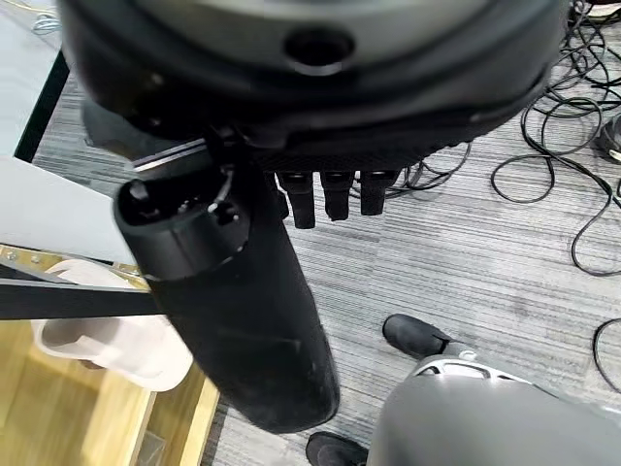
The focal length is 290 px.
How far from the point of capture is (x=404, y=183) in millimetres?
648

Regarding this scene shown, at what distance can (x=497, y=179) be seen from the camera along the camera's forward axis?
0.60 m

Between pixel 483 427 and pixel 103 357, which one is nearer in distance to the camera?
pixel 483 427

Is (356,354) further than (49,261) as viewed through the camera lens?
Yes

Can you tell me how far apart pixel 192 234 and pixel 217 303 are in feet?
0.06

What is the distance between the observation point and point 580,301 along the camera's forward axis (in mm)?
532

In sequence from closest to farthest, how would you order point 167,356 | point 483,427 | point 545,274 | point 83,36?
point 83,36 → point 483,427 → point 167,356 → point 545,274

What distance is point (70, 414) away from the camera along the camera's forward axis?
1.358 feet

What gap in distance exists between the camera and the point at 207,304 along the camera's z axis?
0.230 ft

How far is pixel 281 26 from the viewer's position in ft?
0.14

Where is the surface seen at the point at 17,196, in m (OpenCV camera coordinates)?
(-0.407, -0.064, 0.412)

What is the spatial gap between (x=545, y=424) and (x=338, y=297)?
0.48 m

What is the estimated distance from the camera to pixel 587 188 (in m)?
0.56

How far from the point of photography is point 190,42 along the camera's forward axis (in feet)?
0.14

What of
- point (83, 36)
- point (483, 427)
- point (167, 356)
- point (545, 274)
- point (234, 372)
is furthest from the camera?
point (545, 274)

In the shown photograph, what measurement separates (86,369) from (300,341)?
1.574 ft

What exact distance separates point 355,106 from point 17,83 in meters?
1.21

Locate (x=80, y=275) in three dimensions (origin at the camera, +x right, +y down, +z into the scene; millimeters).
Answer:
(-306, 44, 396)

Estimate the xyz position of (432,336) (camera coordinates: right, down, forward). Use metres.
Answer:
(0.229, 0.175, 0.551)

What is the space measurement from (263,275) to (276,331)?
19 millimetres

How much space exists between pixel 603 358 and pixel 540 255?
198 mm

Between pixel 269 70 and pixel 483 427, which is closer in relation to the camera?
pixel 269 70

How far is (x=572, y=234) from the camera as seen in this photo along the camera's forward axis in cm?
55.4
